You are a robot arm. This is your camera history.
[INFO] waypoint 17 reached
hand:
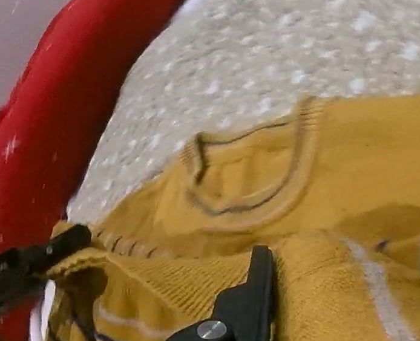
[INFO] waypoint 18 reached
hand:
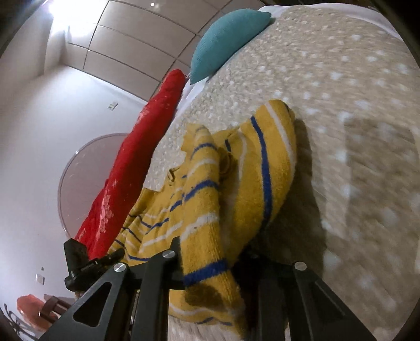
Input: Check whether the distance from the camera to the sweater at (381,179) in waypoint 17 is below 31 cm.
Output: yes
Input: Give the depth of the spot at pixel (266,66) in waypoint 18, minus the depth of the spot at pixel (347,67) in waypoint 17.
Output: 4.9 cm
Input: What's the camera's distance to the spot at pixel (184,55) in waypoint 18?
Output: 164.9 cm
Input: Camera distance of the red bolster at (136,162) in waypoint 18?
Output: 71.7 cm
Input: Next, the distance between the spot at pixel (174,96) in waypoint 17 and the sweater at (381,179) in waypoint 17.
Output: 27.5 cm
